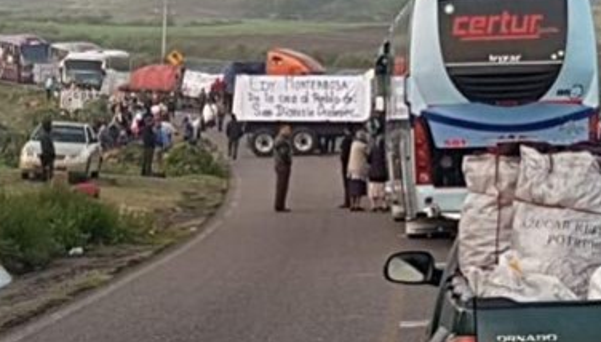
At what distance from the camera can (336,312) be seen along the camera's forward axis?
52.6ft

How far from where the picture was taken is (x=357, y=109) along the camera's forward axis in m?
58.5

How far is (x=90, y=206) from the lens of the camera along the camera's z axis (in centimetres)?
2523

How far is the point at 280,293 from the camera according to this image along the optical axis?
17.9m

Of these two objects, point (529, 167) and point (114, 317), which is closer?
point (529, 167)

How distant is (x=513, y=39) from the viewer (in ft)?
76.5

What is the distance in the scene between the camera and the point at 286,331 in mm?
14690

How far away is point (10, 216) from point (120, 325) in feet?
22.5

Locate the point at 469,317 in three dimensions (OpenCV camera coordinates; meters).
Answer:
(0.55, 0.47, 5.45)

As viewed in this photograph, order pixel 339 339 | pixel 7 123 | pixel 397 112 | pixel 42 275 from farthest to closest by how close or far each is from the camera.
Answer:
pixel 7 123 > pixel 397 112 > pixel 42 275 > pixel 339 339

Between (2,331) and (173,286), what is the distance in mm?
3917

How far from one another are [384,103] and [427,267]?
22.8m

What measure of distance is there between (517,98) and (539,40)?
2.86ft

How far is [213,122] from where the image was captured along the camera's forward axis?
253 feet

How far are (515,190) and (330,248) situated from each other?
16.9 m

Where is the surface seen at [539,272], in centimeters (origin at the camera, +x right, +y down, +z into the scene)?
(95, 40, 664)

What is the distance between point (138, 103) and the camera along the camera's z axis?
71.5 m

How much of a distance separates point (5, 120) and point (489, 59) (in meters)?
48.9

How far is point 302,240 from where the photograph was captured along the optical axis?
2549cm

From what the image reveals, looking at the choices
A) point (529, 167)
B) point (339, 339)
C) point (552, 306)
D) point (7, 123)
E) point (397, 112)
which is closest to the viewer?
point (552, 306)

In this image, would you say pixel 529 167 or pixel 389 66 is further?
pixel 389 66

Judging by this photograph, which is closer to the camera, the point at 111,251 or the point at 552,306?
the point at 552,306

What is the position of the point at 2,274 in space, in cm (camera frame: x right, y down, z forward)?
(-353, 122, 2014)
